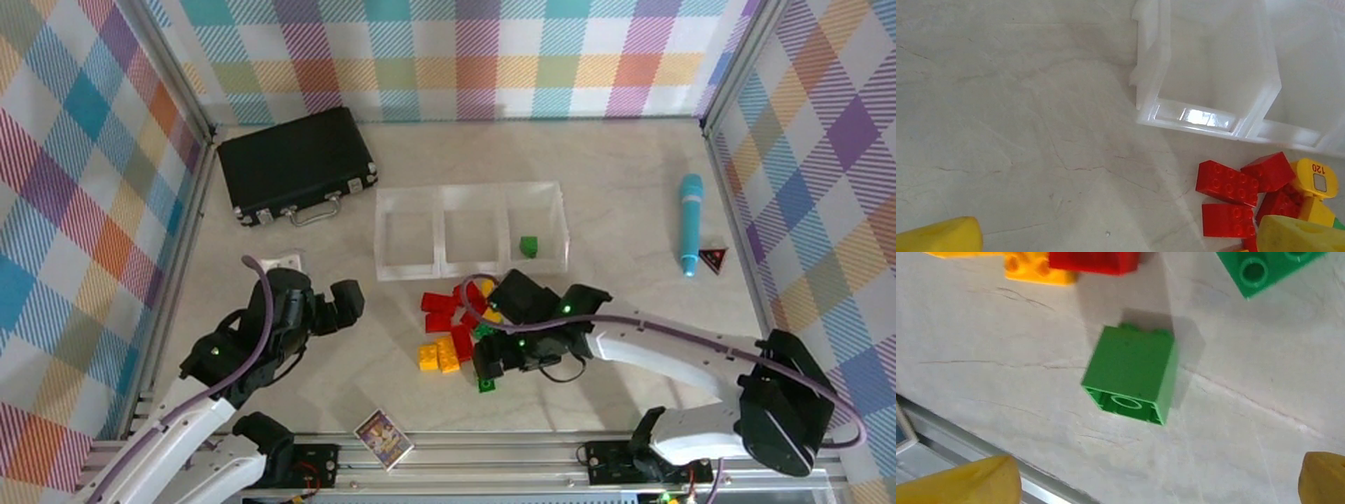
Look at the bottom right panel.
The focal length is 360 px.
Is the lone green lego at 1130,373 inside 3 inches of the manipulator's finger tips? Yep.
